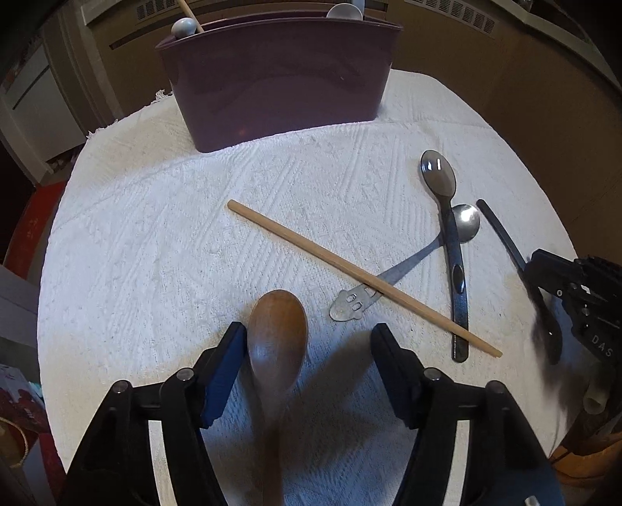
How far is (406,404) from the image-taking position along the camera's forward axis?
0.225 ft

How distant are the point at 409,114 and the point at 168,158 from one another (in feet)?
0.830

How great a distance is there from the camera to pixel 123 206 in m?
0.152

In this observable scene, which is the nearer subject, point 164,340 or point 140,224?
point 164,340

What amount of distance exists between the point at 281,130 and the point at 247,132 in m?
0.030

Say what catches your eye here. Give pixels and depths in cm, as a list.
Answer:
- wooden chopstick (361, 276): 13.3 cm
- wooden spoon (276, 342): 10.1 cm
- dark plastic spoon (451, 241): 14.4 cm
- purple utensil holder (280, 77): 13.5 cm
- white textured cloth (163, 241): 14.0 cm
- small metal spoon (408, 268): 13.9 cm

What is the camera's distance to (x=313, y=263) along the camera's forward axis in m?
0.137

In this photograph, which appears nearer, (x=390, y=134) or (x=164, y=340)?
(x=164, y=340)

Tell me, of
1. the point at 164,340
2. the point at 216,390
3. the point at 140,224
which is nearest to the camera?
the point at 216,390

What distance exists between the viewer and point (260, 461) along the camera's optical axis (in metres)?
0.092

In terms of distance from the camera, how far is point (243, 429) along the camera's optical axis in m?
0.099

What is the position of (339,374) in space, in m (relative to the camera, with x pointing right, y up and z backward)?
(0.015, -0.056, -0.113)

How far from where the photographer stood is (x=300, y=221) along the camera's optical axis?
149 mm

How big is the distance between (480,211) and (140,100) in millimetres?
479

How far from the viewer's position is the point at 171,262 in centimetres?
13.4

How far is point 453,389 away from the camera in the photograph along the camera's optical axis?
6.3 centimetres

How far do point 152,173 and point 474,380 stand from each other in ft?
0.948

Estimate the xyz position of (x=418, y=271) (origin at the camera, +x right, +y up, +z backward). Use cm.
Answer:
(6.8, -0.4, -13.8)
